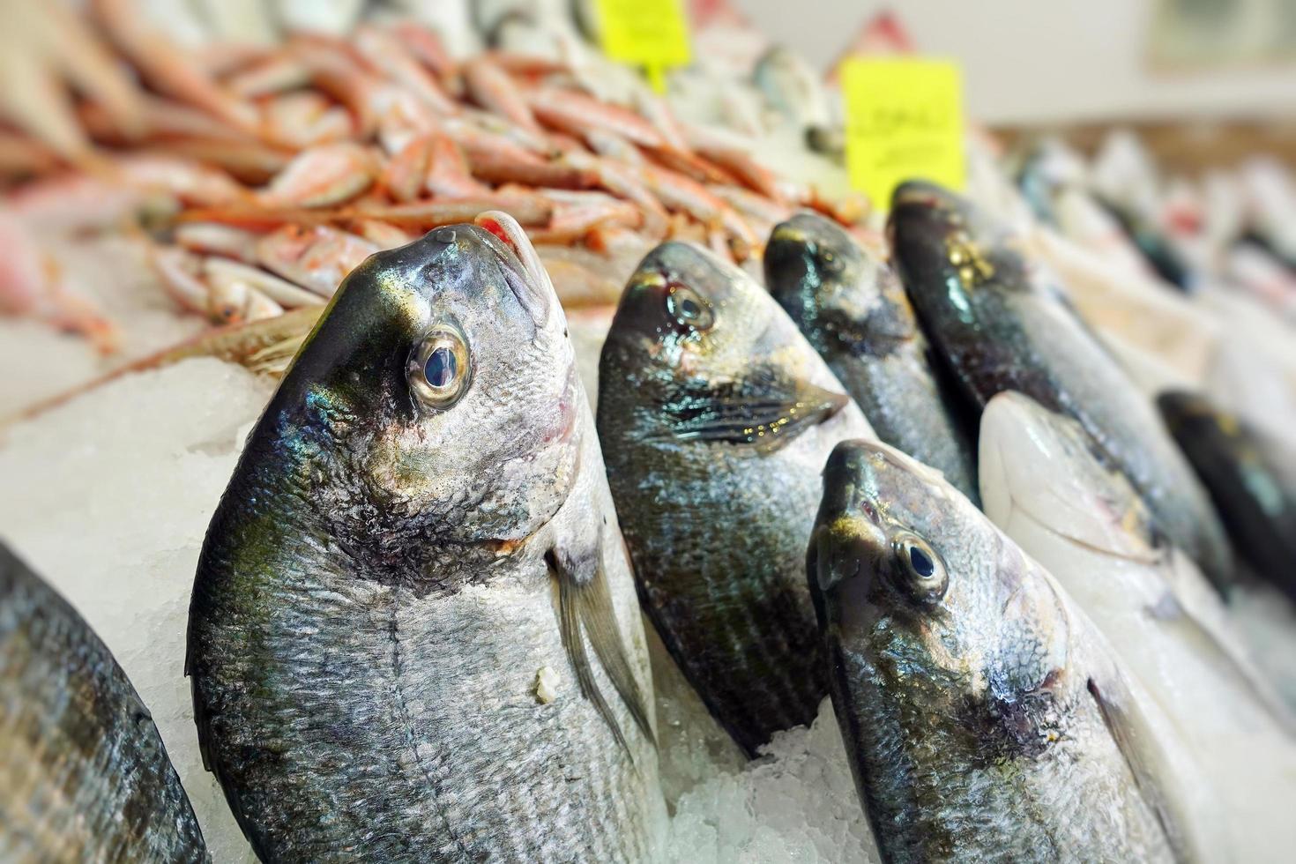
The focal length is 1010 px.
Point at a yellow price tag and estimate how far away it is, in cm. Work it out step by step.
Position in the image: (902, 124)
Edge pixels: (890, 206), (896, 58)
Span in pixels = √((896 - 890)² + (206 - 58)²) = 148 px
True span ≈ 9.5 cm
Depth = focal length × true span / span in pixels = 1010 × 9.5 / 148 = 64.8 cm
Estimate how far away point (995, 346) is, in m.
0.459
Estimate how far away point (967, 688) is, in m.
0.299
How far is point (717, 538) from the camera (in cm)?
36.0
